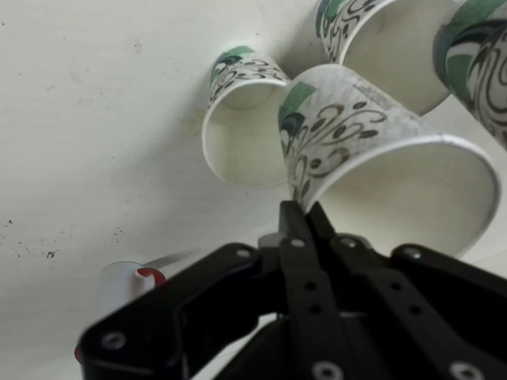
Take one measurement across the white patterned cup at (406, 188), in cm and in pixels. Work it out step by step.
Actual size ≈ 12.1 cm
Opposite edges: (279, 111), (481, 234)
Size in pixels = √((481 − 279)² + (234 − 111)²) = 237 px
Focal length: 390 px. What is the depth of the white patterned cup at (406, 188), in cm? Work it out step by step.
Distance from the camera = focal length × actual size ÷ size in pixels = 390 × 12.1 ÷ 237 = 19.9 cm
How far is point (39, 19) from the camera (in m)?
0.310
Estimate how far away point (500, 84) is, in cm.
17.2
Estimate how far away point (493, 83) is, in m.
0.177
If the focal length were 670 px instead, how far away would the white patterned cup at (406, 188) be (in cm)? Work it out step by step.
Distance from the camera = focal length × actual size ÷ size in pixels = 670 × 12.1 ÷ 237 = 34.2 cm
